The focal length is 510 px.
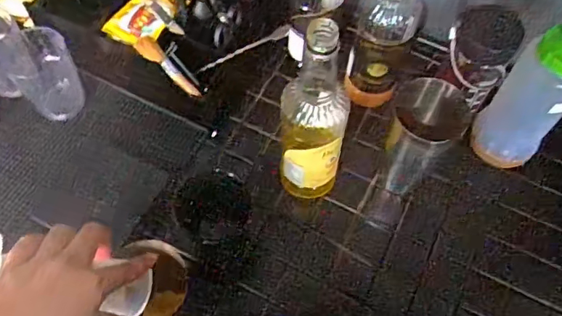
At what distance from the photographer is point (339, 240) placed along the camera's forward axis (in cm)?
67.3

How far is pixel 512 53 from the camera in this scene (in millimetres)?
599

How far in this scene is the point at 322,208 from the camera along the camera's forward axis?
68.2cm

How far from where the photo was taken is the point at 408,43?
648 mm

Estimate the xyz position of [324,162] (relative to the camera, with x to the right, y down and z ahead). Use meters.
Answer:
(0.051, 0.006, 0.595)

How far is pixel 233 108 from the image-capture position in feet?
2.35

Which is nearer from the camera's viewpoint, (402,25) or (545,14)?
(545,14)

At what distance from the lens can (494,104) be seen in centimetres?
66.9

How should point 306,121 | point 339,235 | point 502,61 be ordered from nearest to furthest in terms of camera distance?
point 306,121, point 502,61, point 339,235

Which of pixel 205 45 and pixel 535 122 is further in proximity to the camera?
pixel 205 45

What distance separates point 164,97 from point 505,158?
1.585ft

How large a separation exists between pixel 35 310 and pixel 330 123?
32.0 centimetres

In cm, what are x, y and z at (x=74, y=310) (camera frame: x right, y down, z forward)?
(-14.6, 10.8, 36.1)

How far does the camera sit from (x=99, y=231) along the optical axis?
0.42 m

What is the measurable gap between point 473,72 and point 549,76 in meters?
0.08

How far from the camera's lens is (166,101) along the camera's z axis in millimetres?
735

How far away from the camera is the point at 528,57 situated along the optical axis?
1.954ft

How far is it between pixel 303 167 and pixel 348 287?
16.3 cm

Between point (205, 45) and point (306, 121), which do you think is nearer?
point (306, 121)

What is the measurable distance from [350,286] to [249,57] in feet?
1.09

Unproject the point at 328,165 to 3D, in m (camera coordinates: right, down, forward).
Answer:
(0.057, 0.009, 0.608)

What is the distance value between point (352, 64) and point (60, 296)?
1.617 feet

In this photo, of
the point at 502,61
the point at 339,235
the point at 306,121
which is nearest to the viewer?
the point at 306,121
